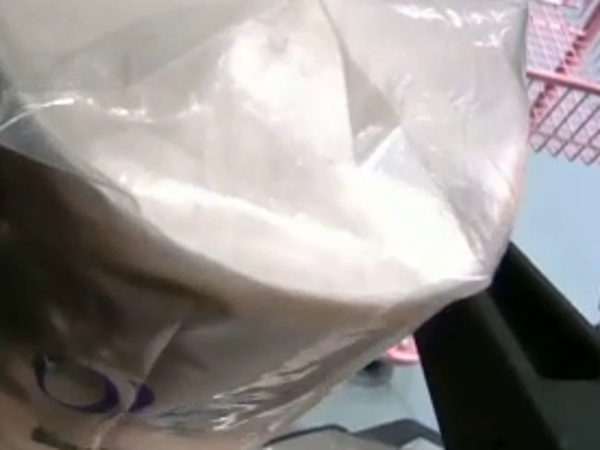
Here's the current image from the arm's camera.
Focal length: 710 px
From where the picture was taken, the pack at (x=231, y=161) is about seventy-eight millimetres away.
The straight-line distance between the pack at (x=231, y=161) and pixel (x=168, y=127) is eight millimetres.
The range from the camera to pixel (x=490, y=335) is one hundred five millimetres.
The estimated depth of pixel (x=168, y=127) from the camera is seventy-six millimetres.
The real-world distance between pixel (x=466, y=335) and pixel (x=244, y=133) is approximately fifty-one millimetres.
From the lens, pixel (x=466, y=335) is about one hundred eleven millimetres away.
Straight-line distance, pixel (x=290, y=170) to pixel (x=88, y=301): thirty-one millimetres.
